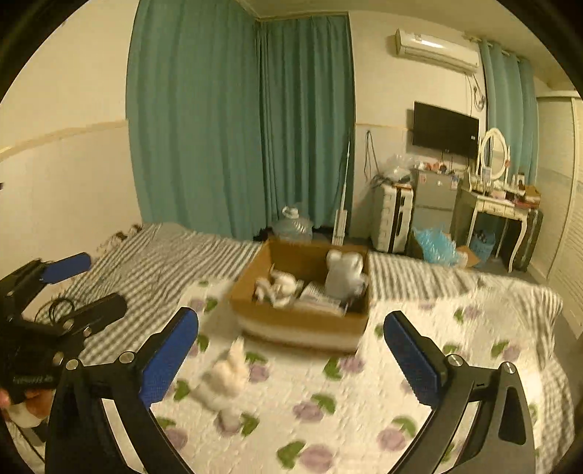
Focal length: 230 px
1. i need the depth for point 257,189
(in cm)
215.0 cm
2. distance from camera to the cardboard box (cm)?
32.5 cm
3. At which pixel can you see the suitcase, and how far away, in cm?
392,215, 170.7 cm
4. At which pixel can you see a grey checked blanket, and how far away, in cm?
152,263, 53.7 cm
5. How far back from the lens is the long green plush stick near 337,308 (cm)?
I can't tell, because I don't see any long green plush stick.
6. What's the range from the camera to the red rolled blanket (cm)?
I can't see the red rolled blanket here.
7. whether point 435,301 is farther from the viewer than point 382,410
yes
